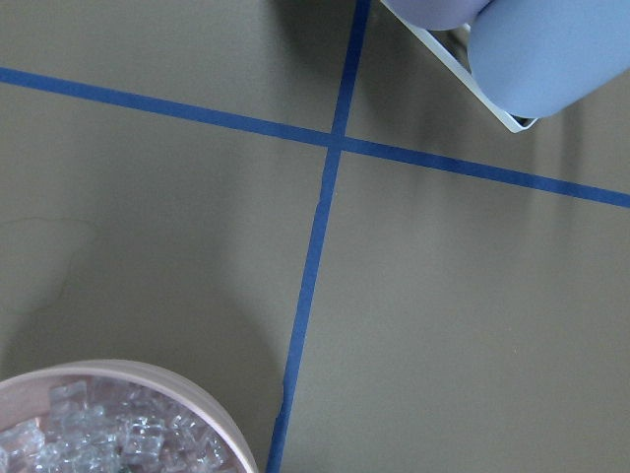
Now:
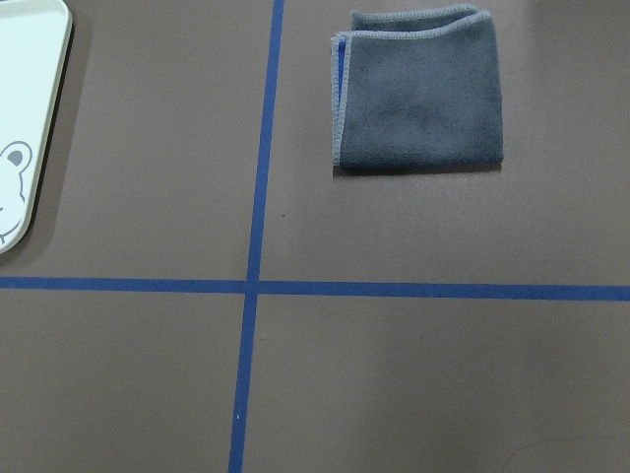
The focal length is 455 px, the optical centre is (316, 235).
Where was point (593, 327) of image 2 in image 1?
[98, 126]
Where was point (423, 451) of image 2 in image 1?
out of view
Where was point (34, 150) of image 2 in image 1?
out of view
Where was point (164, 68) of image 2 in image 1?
out of view
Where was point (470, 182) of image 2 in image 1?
out of view
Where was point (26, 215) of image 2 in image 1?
out of view
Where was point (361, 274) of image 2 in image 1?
out of view
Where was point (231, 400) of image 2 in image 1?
out of view
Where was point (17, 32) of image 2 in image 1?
out of view
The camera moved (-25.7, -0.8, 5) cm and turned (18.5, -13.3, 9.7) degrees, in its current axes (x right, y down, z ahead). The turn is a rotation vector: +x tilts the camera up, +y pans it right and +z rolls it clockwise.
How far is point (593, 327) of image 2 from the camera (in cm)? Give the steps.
Match in image 1: (98, 126)
Lens distortion: small
With the camera's turn undone = (98, 126) rotated by (-18.5, 13.3, -9.7) degrees = (217, 304)
Parallax in x = 217 - 593 = -376 px
Pixels from centre = 217 - 316 = -99 px
Depth = (focal length × move right - pixels from centre × move ahead) / parallax = (455 × (-25.7) - (-99) × 5) / (-376) = (-11693.5 - (-495)) / (-376) = -11198.5 / (-376) = 29.8 cm
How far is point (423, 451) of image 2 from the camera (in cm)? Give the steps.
Match in image 1: out of view, so can't triangulate
Depth ≈ 29.8 cm
